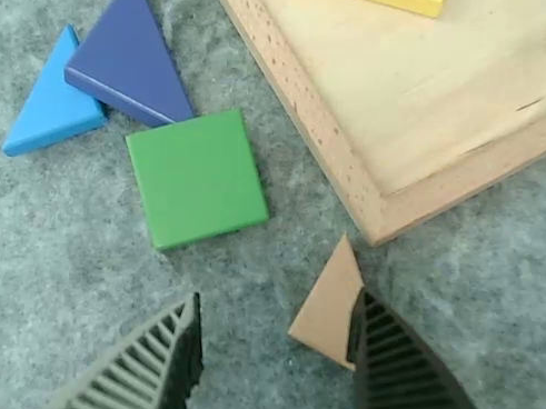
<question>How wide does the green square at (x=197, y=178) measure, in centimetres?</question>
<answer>3.0</answer>
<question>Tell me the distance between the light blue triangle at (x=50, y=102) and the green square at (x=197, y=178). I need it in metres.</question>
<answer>0.053</answer>
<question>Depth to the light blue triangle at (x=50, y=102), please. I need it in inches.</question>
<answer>5.8</answer>
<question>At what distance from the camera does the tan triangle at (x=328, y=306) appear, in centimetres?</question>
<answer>13.1</answer>
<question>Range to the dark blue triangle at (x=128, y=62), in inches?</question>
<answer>5.7</answer>
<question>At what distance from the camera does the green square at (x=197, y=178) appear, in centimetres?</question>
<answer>13.1</answer>
